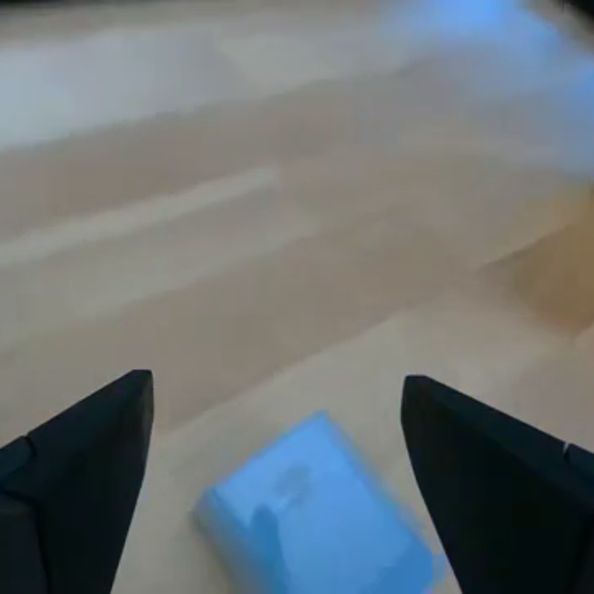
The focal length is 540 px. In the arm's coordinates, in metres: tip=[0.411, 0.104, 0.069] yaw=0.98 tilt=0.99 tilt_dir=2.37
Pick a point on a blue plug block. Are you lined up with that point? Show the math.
Blue plug block: pixel (312, 515)
Where the gripper would land, going straight down: (198, 494)
Offset right in the picture ≈ 0.026 m
Offset up in the picture ≈ -0.012 m
Picture right, in the arm's axes = (cos(yaw), sin(yaw)) = (cos(0.98), sin(0.98)) = (0.557, 0.830)
Picture up, in the arm's axes = (-sin(yaw), cos(yaw)) = (-0.830, 0.557)
Move = offset right × picture right + offset up × picture up = 0.026 × (0.557, 0.830) + (-0.012) × (-0.830, 0.557) = (0.024, 0.015) m
Target = tip + move = (0.411, 0.104) + (0.024, 0.015) = (0.435, 0.119) m
Distance to move = √(0.024² + 0.015²) = 0.028 m
Lined up (within 0.02 m)? 0.028 ≥ 0.02, so no
